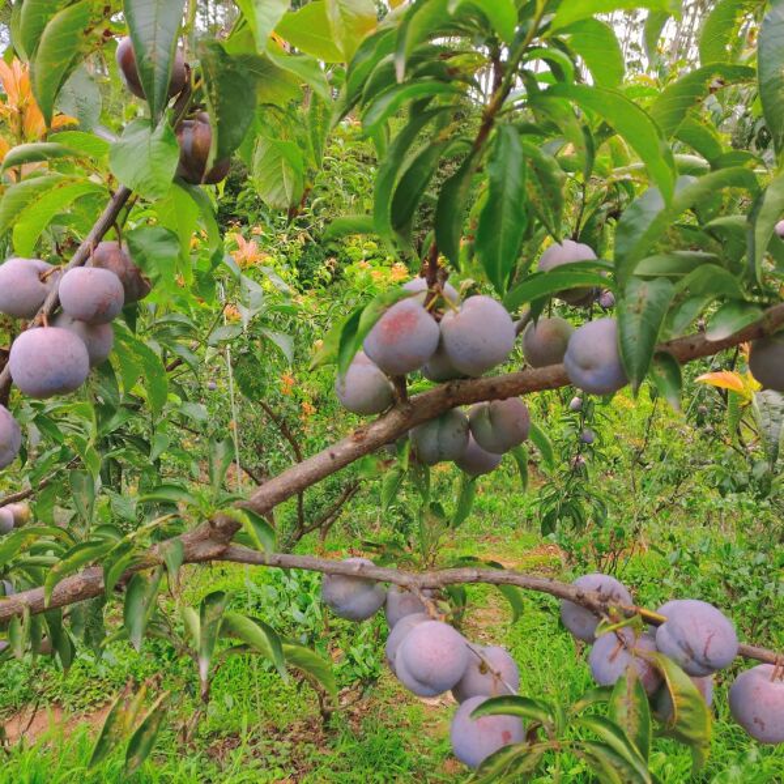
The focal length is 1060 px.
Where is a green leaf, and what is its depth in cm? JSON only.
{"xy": [503, 209], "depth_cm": 56.6}
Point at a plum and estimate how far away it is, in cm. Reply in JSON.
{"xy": [49, 362], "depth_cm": 64.1}
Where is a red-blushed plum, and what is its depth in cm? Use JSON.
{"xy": [697, 637], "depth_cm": 62.4}
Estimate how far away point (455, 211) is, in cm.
59.8
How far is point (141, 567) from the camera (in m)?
0.716
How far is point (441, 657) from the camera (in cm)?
64.4
